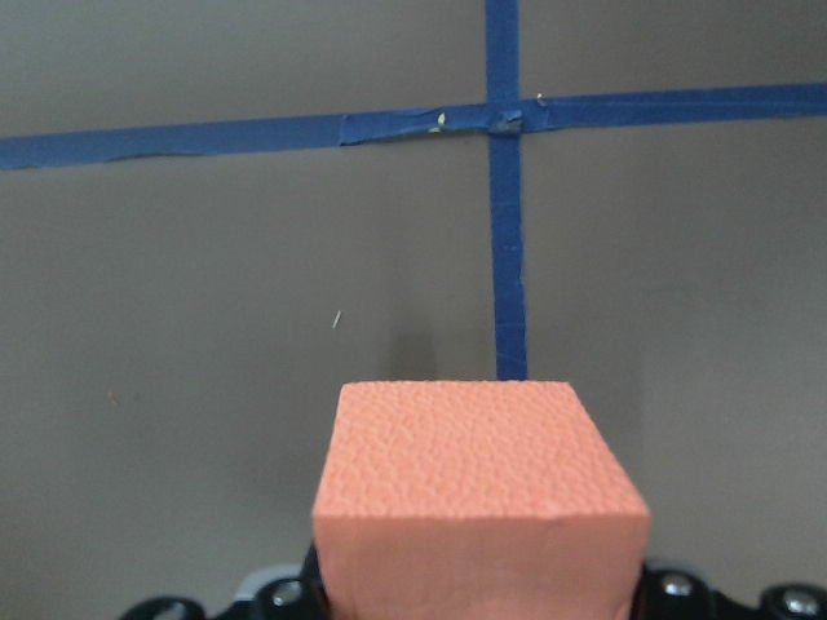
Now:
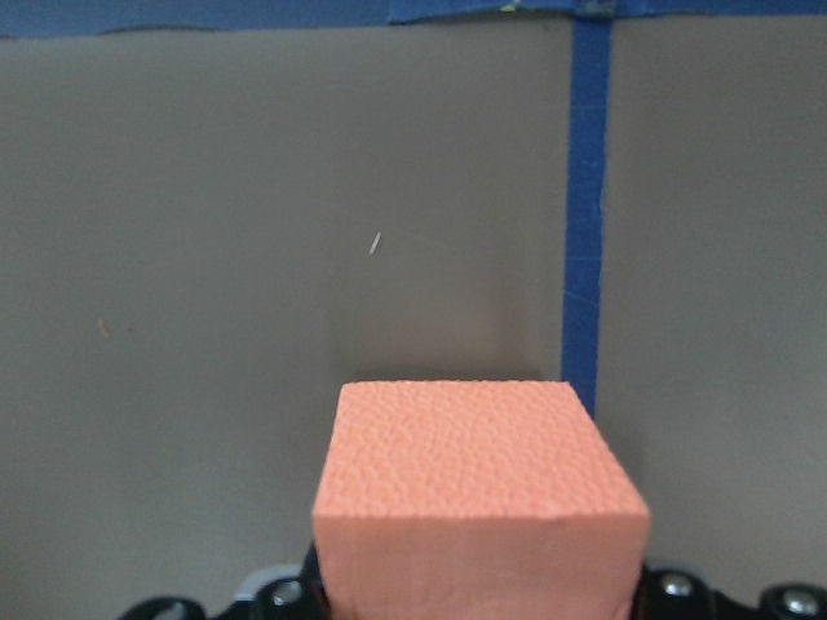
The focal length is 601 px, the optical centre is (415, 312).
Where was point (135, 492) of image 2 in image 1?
[141, 538]
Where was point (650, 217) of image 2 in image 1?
[563, 289]
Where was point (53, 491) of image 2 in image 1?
[71, 539]
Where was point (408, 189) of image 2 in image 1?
[362, 275]
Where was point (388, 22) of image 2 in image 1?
[339, 144]
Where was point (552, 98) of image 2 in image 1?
[475, 198]
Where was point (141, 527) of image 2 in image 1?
[147, 568]
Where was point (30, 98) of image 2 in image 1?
[50, 214]
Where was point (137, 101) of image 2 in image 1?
[138, 213]
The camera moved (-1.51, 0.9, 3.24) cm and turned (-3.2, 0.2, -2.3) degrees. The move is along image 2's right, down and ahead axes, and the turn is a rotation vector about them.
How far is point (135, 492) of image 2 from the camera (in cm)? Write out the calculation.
Match in image 1: (141, 538)
Lens distortion: small
With the camera's turn undone = (141, 538) rotated by (3.2, -0.2, 2.3) degrees = (136, 490)
Disparity in y = 490 − 492 = -2 px, too small to triangulate
Depth ≈ 17.2 cm
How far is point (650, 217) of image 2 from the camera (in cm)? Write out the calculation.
Match in image 1: (563, 289)
Lens distortion: small
With the camera's turn undone = (563, 289) rotated by (3.2, -0.2, 2.3) degrees = (563, 261)
Disparity in x = 563 − 650 = -87 px
Pixels from centre = 563 − 415 = 148 px
Depth = (focal length × move right − pixels from centre × move ahead) ÷ disparity = (601 × (-1.51) − 148 × 3.24) ÷ (-87) = (-907.51 − 479.52) ÷ (-87) = -1387.03 ÷ (-87) = 15.9 cm
